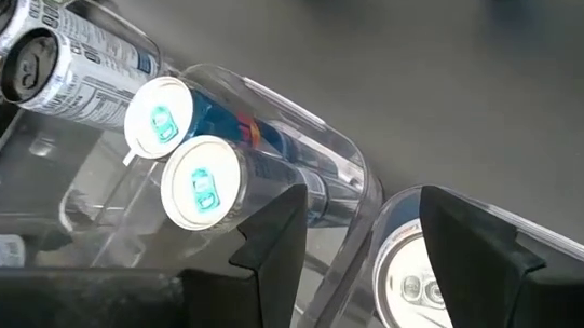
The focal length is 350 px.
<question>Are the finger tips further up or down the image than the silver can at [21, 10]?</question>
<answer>In the image, the finger tips appear further down.</answer>
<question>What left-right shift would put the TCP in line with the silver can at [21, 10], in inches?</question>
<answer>Roughly 9.4 inches to the left.</answer>
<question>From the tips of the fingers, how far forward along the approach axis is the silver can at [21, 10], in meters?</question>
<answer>That'd be 0.174 meters.</answer>
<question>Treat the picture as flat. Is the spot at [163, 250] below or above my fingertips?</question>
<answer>The spot at [163, 250] appears below the fingertips in the picture.</answer>
